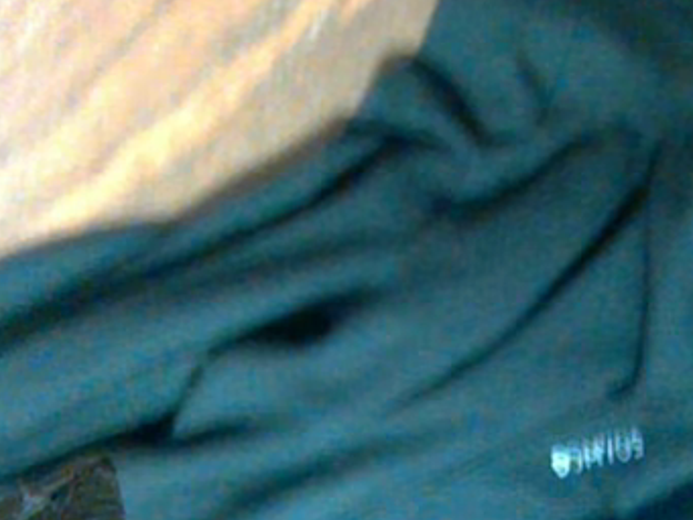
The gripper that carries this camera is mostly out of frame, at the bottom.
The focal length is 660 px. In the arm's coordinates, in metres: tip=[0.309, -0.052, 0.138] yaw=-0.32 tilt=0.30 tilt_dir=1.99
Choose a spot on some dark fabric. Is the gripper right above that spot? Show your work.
Dark fabric: at (454, 378)
Going straight down, the gripper lands at: (531, 285)
Gap right in the picture ≈ -0.028 m
Gap up in the picture ≈ -0.039 m
Picture right, in the arm's axes = (cos(yaw), sin(yaw)) = (cos(-0.32), sin(-0.32)) = (0.949, -0.315)
Picture up, in the arm's axes = (-sin(yaw), cos(yaw)) = (0.315, 0.949)
Move = gap right * picture right + gap up * picture up = -0.028 * (0.949, -0.315) + (-0.039) * (0.315, 0.949) = (-0.039, -0.028) m
New position = tip + move = (0.309, -0.052) + (-0.039, -0.028) = (0.270, -0.080) m
Length of the move = sqrt((-0.039)^2 + (-0.028)^2) = 0.048 m
Lined up (within 0.02 m)? 0.048 >= 0.02, so no
